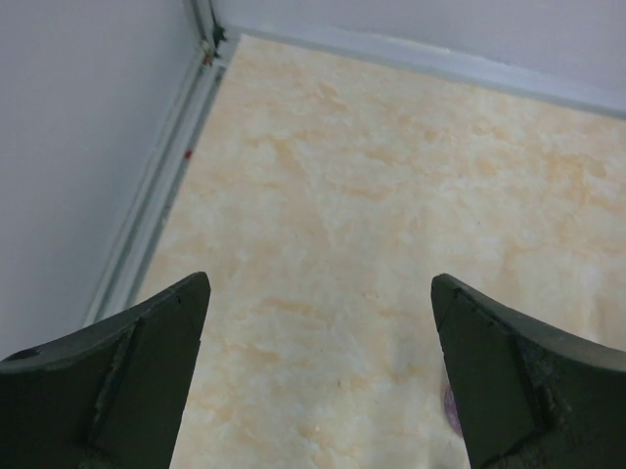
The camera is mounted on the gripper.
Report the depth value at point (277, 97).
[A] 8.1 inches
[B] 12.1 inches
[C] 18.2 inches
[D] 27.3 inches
C
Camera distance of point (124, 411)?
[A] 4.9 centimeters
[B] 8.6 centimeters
B
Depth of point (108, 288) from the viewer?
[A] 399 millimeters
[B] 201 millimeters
A
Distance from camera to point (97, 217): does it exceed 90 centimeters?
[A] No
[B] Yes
A
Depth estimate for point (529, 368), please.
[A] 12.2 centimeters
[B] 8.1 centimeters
B
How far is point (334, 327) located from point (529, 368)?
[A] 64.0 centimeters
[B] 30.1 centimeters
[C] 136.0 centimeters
B
